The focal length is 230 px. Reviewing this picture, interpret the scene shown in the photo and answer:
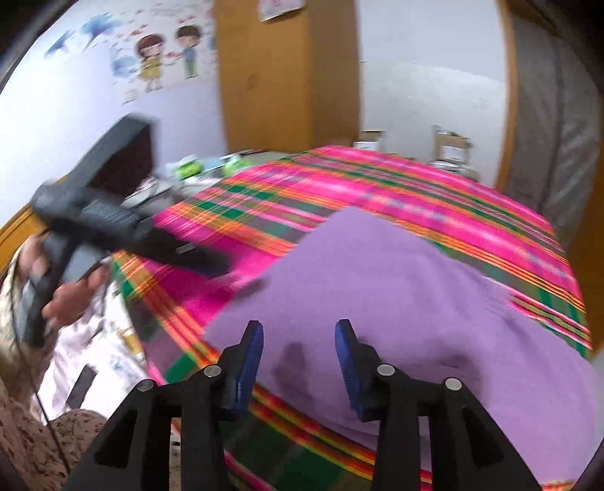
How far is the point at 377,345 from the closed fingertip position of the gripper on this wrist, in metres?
0.06

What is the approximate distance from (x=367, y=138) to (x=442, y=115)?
1.808ft

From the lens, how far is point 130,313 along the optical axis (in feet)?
0.68

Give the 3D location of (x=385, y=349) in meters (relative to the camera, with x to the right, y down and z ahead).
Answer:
(0.058, 0.057, 0.142)

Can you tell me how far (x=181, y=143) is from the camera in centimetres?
128.3

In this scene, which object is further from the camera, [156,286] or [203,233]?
[203,233]

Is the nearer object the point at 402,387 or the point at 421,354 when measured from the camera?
the point at 402,387

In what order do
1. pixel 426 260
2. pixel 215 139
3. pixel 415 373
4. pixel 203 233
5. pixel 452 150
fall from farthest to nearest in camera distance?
pixel 215 139 → pixel 452 150 → pixel 203 233 → pixel 426 260 → pixel 415 373

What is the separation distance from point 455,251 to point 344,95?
130.3cm

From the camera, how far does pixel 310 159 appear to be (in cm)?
58.1

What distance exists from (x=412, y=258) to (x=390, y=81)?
58.89 inches

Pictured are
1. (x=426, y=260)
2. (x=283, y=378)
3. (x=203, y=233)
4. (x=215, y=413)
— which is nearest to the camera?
(x=215, y=413)

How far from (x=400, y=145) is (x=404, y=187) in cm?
112.8

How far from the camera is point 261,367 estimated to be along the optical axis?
0.16 m

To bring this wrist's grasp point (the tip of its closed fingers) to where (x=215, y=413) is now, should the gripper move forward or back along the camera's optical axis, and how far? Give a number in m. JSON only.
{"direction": "back", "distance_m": 0.068}

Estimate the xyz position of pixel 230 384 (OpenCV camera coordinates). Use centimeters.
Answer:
(-2.6, 4.4, 7.4)

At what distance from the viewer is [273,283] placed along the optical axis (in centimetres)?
20.7

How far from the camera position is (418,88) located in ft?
3.11

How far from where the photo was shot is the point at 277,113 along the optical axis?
1.09 m

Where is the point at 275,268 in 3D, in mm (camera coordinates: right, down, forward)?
(-23, 3, 221)

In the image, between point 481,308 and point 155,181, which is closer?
point 481,308

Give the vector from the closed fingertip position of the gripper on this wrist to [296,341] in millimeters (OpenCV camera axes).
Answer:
(-4, 19, 34)

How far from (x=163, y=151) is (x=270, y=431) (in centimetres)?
165.3

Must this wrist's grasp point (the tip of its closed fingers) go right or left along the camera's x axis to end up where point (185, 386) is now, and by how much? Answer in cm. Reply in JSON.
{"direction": "left", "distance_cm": 4.3}

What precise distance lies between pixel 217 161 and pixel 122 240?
1210mm

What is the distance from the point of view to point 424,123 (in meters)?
1.07

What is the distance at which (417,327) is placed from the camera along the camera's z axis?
0.15 metres
